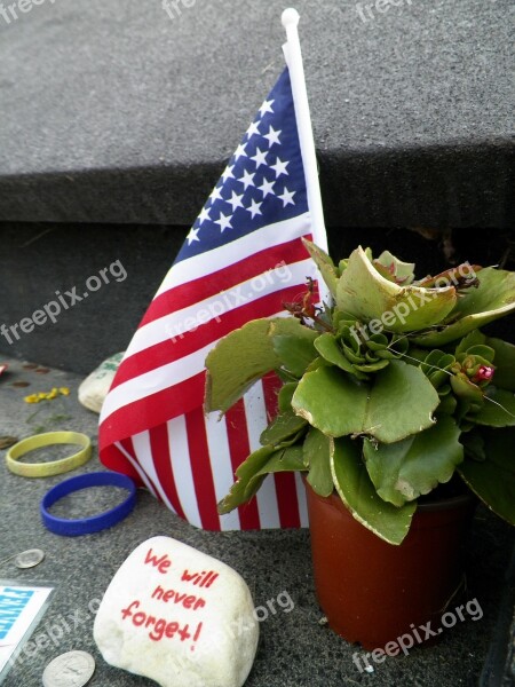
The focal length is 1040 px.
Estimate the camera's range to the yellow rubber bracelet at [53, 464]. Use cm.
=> Somewhere near 86.2 centimeters.
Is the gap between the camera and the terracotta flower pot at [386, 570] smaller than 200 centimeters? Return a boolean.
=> True
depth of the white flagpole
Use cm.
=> 71.9 centimeters or so.
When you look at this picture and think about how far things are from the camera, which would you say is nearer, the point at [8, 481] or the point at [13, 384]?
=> It's the point at [8, 481].
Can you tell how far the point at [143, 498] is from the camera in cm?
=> Approximately 82.7 centimeters.
